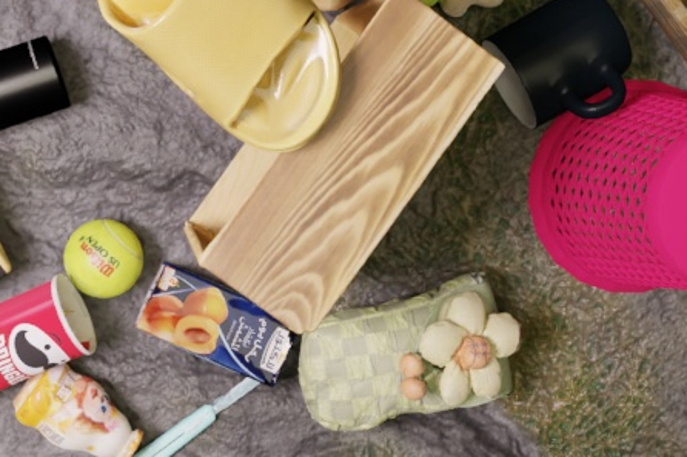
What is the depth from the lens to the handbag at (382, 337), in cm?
117.6
